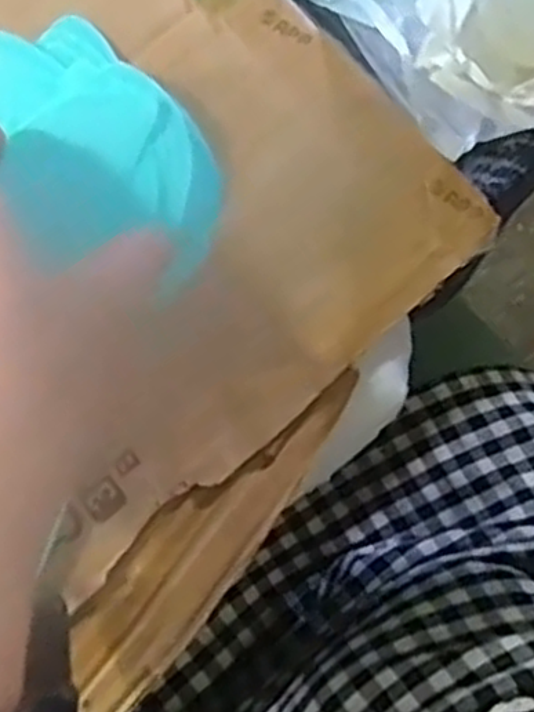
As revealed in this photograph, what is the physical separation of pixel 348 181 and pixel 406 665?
0.201 meters

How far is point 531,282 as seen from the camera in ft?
3.598

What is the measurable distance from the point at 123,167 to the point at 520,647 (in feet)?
0.812

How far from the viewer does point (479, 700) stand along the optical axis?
1.203 ft

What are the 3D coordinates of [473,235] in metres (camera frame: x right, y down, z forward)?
(0.081, -0.049, 0.340)

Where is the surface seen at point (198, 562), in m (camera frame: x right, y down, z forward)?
(-0.027, 0.073, 0.337)

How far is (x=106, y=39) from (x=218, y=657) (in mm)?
314

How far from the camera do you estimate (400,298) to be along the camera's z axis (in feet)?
1.115

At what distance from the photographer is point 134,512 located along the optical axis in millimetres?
326

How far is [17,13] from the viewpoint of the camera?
1.082ft

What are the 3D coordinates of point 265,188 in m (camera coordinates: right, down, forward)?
(-0.001, -0.067, 0.333)

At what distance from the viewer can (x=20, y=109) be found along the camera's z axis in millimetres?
309

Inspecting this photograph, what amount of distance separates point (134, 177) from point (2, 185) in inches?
1.89

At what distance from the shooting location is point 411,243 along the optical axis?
33.9 cm

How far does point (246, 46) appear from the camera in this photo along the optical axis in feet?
1.098

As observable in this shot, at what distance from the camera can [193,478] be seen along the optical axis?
328 millimetres

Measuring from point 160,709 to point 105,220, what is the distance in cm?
27.4

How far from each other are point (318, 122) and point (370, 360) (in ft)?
0.319
